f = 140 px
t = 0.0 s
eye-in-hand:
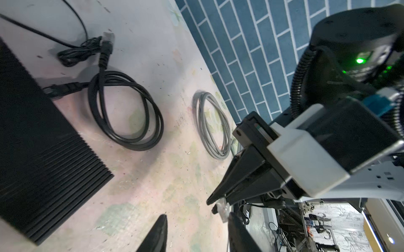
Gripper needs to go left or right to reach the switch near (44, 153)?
left
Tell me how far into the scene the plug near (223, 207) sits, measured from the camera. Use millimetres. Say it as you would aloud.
one hundred forty-five millimetres
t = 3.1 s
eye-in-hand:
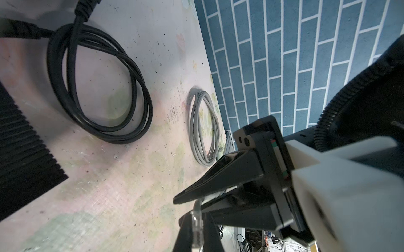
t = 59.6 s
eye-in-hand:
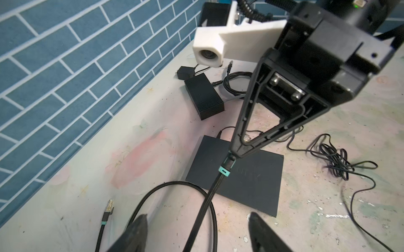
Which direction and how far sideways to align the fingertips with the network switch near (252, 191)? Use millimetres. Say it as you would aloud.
ninety-six millimetres to the right
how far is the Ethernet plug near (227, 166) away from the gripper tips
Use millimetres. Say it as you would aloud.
fifty-two millimetres
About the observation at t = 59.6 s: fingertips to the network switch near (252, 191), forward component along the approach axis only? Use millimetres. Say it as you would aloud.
one hundred thirteen millimetres
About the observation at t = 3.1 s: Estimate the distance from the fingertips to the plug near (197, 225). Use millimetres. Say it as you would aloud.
ten millimetres
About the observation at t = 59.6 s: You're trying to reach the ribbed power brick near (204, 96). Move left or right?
right
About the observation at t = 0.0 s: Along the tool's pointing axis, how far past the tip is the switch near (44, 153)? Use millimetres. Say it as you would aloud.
thirty-seven millimetres
